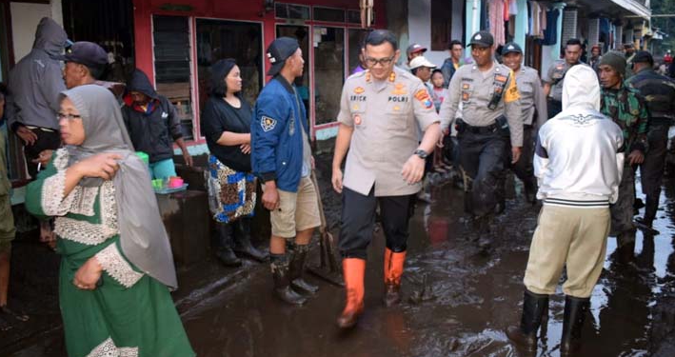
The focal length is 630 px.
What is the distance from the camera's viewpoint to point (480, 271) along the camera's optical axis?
577 centimetres

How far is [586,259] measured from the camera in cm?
404

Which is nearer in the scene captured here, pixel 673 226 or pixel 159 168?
pixel 159 168

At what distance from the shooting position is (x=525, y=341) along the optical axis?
168 inches

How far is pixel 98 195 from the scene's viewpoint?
2980 mm

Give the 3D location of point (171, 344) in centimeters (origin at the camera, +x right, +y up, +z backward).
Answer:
(-83, -83, -320)

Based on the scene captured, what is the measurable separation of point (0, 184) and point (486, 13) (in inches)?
469

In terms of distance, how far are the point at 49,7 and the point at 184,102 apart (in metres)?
2.47

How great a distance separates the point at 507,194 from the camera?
9.13 m

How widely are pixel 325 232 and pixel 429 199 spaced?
3.44m

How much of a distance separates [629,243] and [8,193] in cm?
536

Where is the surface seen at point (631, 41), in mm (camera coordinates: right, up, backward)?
(18750, 8737, -39683)

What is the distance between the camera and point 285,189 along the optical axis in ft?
15.7

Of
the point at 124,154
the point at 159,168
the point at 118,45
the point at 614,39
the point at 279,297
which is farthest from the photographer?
the point at 614,39

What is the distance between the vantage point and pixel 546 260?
4.07 m

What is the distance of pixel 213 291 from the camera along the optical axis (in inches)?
210

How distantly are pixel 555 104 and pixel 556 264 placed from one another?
5.63m

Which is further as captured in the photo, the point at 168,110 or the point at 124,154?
the point at 168,110

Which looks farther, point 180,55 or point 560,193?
point 180,55

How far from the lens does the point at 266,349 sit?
14.0 ft

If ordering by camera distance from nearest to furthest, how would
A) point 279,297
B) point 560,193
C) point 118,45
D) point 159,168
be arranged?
point 560,193 < point 279,297 < point 159,168 < point 118,45

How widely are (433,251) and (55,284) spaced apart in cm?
351

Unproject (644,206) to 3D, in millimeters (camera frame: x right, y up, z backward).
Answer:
(4018, -362, -8182)
